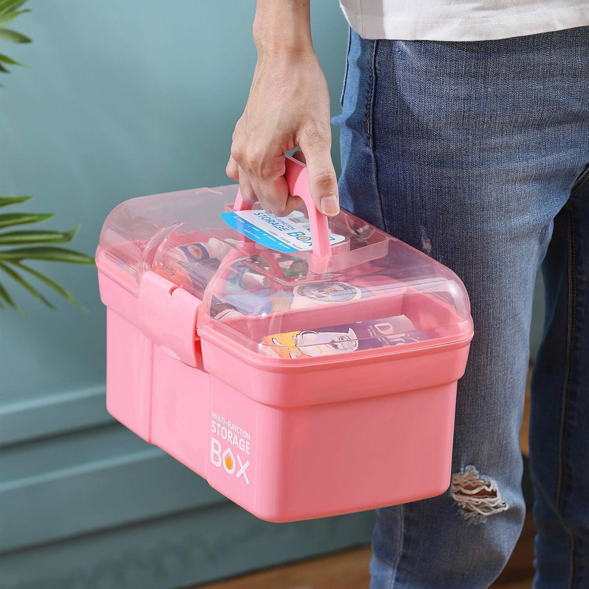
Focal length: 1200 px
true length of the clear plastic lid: 0.27 meters
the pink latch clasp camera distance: 0.85 meters
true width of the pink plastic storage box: 0.28 meters
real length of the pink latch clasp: 0.07 meters
